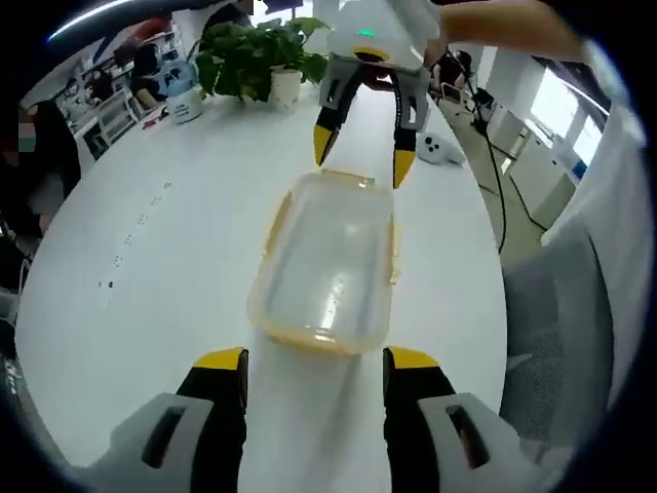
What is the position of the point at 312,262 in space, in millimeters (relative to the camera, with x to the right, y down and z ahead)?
(-13, 16, 255)

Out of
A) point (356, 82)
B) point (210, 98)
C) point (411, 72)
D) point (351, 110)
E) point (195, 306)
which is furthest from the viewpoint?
point (210, 98)

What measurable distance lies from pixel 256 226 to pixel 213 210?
0.264 ft

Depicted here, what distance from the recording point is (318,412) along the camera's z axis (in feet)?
0.54

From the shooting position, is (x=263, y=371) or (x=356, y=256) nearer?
(x=263, y=371)

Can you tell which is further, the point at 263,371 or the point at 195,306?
the point at 195,306

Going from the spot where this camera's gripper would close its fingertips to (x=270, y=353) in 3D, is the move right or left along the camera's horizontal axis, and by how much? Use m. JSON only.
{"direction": "left", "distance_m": 0.051}

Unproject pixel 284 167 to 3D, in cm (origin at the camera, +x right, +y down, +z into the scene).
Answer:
(-6.5, -13.6, 34.5)

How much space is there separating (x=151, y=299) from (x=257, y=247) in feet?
0.54

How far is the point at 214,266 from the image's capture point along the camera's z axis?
0.24 metres

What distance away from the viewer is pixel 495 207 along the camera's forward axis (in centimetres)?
150.5

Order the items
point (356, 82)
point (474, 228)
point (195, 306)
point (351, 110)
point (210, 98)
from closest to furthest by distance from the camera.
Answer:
point (356, 82) → point (195, 306) → point (474, 228) → point (351, 110) → point (210, 98)

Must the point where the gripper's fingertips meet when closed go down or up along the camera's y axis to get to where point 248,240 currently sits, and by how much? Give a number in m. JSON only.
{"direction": "up", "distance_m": 0.060}

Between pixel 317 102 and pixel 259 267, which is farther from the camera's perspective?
pixel 317 102

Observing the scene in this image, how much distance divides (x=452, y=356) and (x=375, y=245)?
0.563ft

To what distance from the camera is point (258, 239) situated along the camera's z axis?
26.6 centimetres

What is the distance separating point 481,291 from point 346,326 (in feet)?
0.67

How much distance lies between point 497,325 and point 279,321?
0.950 feet

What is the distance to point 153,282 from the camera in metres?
0.22

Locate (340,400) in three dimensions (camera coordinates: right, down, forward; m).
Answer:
(0.016, 0.147, 0.174)

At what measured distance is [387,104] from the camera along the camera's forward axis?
0.57 meters

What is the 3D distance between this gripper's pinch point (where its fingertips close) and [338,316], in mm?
100

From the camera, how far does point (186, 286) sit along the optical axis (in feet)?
0.74

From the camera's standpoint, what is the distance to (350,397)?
0.17m

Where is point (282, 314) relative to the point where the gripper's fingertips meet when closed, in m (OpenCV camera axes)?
(-0.040, 0.019, 0.094)

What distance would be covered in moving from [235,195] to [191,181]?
0.363 feet

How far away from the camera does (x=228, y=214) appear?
28.6cm
